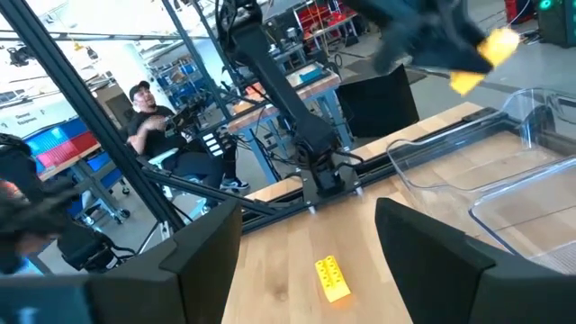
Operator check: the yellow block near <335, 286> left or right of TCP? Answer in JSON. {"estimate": "right"}
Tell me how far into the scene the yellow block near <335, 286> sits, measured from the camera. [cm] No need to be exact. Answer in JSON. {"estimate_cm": 40}
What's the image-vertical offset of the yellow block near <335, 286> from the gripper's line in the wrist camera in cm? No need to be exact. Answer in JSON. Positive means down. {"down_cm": 25}
